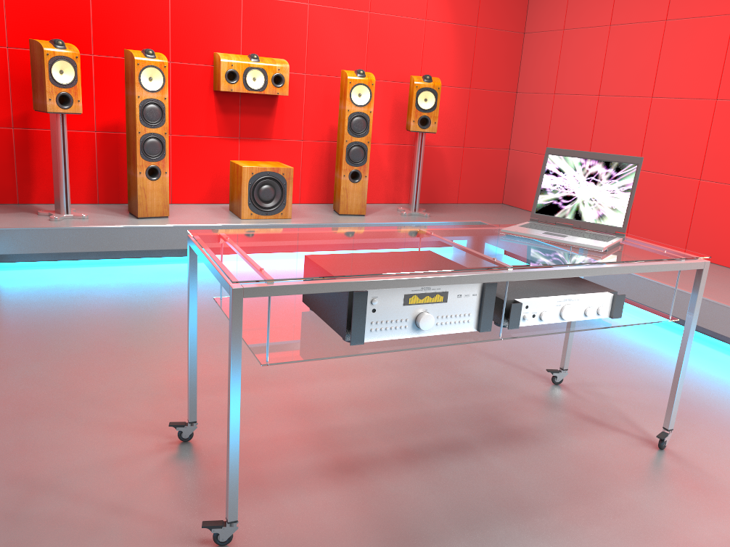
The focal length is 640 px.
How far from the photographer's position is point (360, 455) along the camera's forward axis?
81.0 inches

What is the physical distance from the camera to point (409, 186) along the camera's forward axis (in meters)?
5.55

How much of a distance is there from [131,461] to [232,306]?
0.81 meters

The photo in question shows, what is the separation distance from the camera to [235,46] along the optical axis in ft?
15.2

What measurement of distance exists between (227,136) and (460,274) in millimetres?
3518

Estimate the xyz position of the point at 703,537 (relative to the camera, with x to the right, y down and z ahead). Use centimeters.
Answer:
(93, 73, 178)

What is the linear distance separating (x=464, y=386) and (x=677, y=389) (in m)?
0.79

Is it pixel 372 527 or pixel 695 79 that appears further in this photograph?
pixel 695 79

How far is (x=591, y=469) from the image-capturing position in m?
2.08

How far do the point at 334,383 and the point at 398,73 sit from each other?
11.1 feet

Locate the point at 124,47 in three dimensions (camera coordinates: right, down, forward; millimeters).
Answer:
(-1625, -1527, 4344)

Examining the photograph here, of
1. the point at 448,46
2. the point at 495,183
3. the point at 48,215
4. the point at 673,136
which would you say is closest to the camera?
the point at 48,215

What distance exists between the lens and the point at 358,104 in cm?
460

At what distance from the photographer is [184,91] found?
15.0 ft

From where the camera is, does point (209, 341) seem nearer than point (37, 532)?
No

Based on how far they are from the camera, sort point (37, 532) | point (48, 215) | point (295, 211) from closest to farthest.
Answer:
point (37, 532)
point (48, 215)
point (295, 211)

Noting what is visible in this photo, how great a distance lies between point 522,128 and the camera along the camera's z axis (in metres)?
5.71

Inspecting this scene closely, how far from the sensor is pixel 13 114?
418cm

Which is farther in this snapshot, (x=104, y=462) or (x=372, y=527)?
(x=104, y=462)

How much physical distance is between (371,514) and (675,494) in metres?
0.96

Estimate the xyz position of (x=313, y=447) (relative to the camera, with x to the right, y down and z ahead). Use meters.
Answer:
(-0.17, 0.56, 2.08)

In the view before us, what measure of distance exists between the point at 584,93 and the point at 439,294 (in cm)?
392

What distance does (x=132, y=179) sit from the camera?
4156 mm
